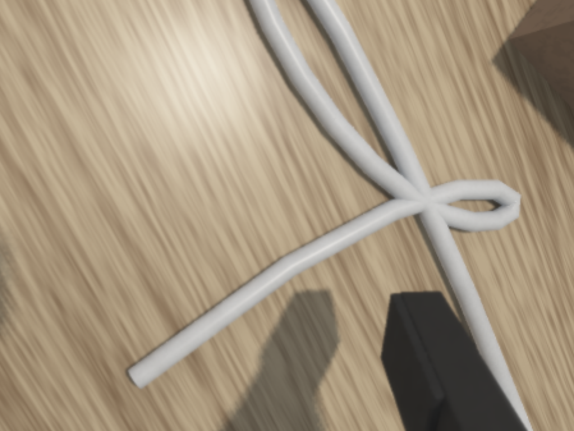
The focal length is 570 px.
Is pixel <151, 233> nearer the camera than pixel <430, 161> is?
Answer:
Yep.
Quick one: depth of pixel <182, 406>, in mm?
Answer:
158
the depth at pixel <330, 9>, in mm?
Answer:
156
